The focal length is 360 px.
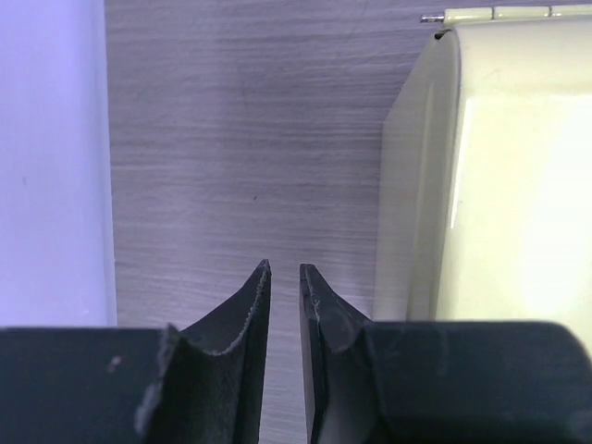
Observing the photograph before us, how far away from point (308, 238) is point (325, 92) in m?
0.107

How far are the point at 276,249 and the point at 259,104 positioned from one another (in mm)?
109

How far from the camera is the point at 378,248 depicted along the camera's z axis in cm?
25.7

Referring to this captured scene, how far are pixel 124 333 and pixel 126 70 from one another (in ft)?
0.999

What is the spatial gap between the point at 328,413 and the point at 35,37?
28.9 cm

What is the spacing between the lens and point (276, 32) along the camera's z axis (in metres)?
0.260

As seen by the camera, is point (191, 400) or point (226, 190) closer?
point (191, 400)

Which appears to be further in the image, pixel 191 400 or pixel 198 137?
pixel 198 137

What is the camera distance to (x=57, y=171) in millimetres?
257

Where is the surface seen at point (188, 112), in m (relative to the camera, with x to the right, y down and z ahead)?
(-0.084, -0.086, 0.279)

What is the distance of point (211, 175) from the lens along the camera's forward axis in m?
0.282

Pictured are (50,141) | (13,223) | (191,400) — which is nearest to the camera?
(191,400)

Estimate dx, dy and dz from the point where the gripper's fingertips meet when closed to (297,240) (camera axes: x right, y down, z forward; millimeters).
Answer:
(4, -5, 129)

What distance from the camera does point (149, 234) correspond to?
29.8 cm

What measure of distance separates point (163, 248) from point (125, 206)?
4.7 centimetres

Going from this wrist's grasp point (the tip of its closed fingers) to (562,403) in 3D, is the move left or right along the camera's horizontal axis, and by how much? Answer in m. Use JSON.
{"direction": "right", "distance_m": 0.026}

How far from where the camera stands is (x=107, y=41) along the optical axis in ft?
0.926

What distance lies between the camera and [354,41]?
0.827 feet

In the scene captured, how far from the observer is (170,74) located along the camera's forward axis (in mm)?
277

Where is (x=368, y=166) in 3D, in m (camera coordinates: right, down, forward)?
(0.052, -0.042, 0.263)

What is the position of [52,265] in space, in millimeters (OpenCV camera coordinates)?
(-175, 30, 258)

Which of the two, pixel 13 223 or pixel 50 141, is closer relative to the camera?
pixel 13 223

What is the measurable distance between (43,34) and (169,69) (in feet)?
0.265

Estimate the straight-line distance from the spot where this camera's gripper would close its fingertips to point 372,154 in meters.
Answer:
0.143

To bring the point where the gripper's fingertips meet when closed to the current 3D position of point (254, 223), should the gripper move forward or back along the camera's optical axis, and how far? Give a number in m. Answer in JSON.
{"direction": "forward", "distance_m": 0.133}

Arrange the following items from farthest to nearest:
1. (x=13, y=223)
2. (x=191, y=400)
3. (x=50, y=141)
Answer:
1. (x=50, y=141)
2. (x=13, y=223)
3. (x=191, y=400)

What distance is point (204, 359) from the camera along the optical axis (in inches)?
1.64
